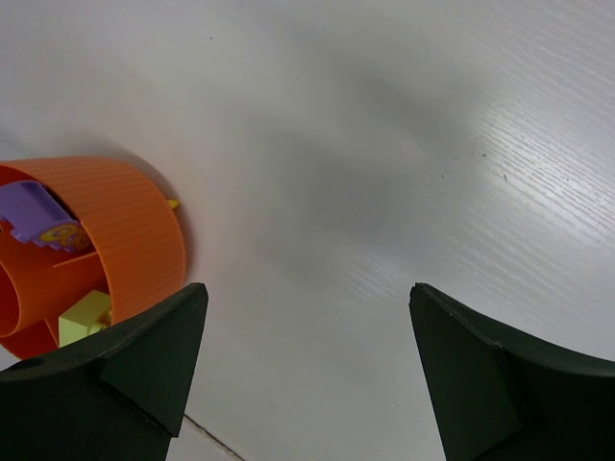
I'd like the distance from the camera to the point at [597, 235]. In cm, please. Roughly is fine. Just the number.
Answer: 22
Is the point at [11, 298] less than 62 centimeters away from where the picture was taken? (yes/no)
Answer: yes
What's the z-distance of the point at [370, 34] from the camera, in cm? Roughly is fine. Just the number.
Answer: 23
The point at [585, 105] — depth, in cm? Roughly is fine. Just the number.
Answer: 20
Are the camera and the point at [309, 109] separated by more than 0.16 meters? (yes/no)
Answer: yes
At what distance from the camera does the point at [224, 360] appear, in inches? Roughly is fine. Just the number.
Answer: 13
